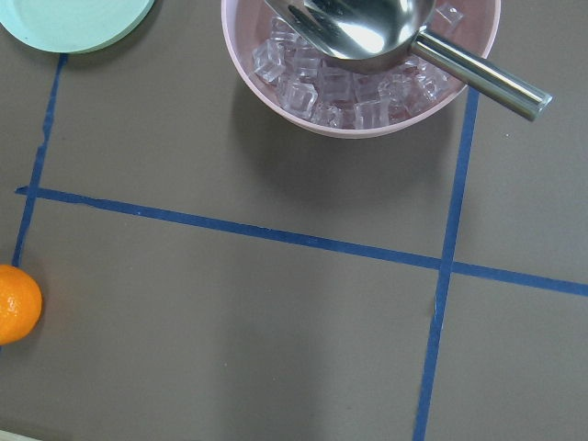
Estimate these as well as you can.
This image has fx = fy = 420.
How far is the surface at 368,293 from where the picture was taken (millimetres)? Number only. Answer: 382
depth from camera for the surface at 364,67
(Unit: millimetres) Number only. Answer: 307
The surface at 364,67 from the surface at 368,293, distance (millimetres)? Number only. Answer: 193
I'd like the distance from the camera to the surface at 130,72. (Unit: millimetres) Number only. Answer: 421
What's the z-distance of the surface at 534,184 from the camera (millimetres)? Number only. Answer: 377
What's the distance from my viewpoint to the surface at 55,121 (millimetres)? Number only. Answer: 424
Tell me how far it is between the surface at 201,239 and the surface at 55,121. (Unit: millimetres) Number only. Answer: 192
Say the depth of the surface at 401,195. (Unit: millimetres) Number only. Answer: 386
